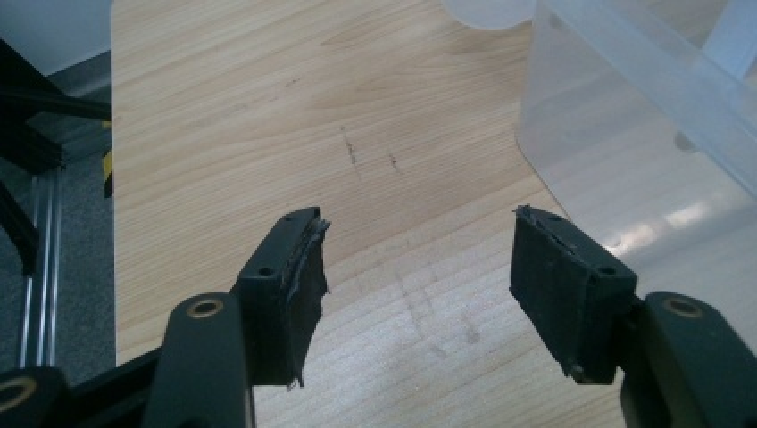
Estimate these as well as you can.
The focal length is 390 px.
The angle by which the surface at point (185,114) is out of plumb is 90°.
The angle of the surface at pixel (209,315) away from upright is 48°.
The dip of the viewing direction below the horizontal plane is 61°.
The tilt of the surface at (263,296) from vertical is 49°.
